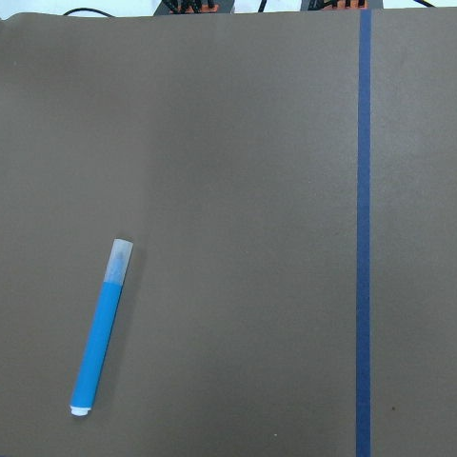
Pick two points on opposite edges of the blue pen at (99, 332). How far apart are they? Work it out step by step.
Real span ≈ 13.3 cm
Endpoints: (78, 415), (124, 241)
Apparent span = sqrt((124 - 78)^2 + (415 - 241)^2) = 180 px
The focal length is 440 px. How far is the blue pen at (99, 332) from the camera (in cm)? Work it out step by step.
Depth = focal length * real span / apparent span = 440 * 13.3 / 180 = 32.5 cm
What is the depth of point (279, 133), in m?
0.380
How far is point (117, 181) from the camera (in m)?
0.382
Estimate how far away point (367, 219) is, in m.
0.350
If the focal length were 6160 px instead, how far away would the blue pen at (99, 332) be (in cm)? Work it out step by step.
Depth = focal length * real span / apparent span = 6160 * 13.3 / 180 = 455.2 cm
